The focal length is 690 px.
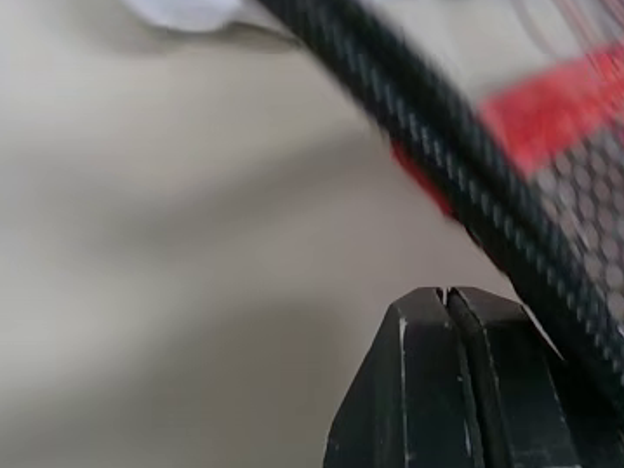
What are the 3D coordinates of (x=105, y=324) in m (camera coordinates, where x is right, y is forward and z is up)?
(-0.036, 0.123, -0.016)

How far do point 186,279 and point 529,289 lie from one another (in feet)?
0.263

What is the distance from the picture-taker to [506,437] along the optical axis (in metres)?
0.061

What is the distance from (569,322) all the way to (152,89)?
0.378 feet

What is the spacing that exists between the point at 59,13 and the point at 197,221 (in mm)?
63

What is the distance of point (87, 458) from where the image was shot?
111mm

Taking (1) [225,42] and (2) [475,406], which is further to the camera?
(1) [225,42]

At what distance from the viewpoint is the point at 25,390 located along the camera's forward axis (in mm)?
116

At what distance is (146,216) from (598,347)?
96mm

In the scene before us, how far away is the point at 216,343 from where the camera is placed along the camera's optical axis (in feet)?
0.401

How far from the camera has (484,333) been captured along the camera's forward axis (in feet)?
0.229

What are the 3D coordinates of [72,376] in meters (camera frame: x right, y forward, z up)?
(-0.039, 0.118, -0.024)

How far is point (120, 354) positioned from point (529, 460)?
80 millimetres

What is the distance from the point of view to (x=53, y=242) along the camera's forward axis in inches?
5.17

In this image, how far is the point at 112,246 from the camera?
0.132 meters

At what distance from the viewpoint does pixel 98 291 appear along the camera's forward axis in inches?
4.98

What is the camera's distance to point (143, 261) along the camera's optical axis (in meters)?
0.131

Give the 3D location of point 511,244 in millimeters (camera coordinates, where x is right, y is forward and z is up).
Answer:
(18, 59, -1)

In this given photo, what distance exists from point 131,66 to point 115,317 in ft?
0.197
